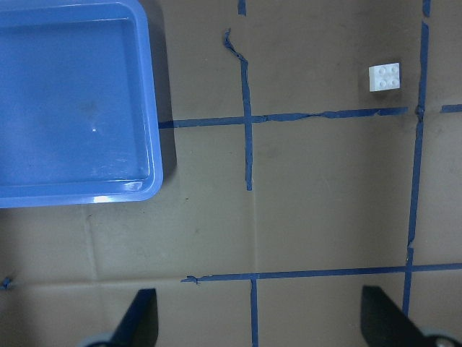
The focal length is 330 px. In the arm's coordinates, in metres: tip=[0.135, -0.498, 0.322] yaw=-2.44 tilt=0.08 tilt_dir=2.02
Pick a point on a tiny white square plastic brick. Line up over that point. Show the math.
Tiny white square plastic brick: pixel (384, 76)
Going straight down, the gripper lands at: (245, 176)
Error right in the image ≈ 0.177 m
Error up in the image ≈ 0.134 m
Image right, in the arm's axes = (cos(yaw), sin(yaw)) = (cos(-2.44), sin(-2.44)) = (-0.764, -0.645)
Image up, in the arm's axes = (-sin(yaw), cos(yaw)) = (0.645, -0.764)
Move = error right × image right + error up × image up = 0.177 × (-0.764, -0.645) + 0.134 × (0.645, -0.764) = (-0.049, -0.217) m
Goal = tip + move = (0.135, -0.498) + (-0.049, -0.217) = (0.086, -0.715) m
Length of the move = √((-0.049)² + (-0.217)²) = 0.222 m
Already lined up (within 0.02 m)? 0.222 ≥ 0.02, so no
